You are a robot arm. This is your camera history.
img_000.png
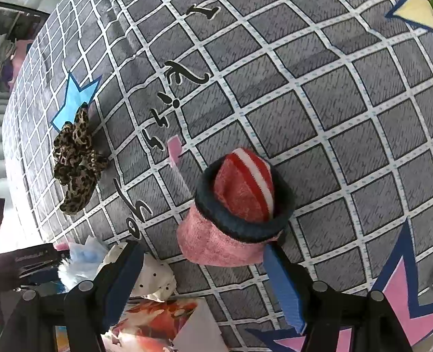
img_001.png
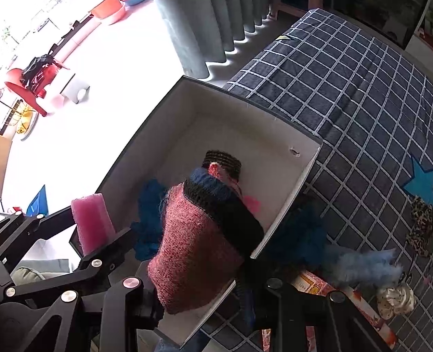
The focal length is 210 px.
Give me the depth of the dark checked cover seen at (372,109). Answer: ~0.305 m
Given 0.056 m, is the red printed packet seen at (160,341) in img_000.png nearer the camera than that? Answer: no
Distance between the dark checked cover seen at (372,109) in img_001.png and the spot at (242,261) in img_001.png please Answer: ~0.392 m
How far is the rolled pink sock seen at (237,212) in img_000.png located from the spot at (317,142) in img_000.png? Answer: ~0.072 m
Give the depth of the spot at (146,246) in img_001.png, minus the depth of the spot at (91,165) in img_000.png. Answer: 0.099 m
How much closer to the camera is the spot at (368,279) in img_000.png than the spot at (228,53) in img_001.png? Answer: 0.962 m
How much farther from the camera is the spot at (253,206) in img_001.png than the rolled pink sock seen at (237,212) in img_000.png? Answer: 0.191 m
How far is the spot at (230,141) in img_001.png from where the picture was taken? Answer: ~0.328 m
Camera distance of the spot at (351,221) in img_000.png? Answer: ~0.123 m
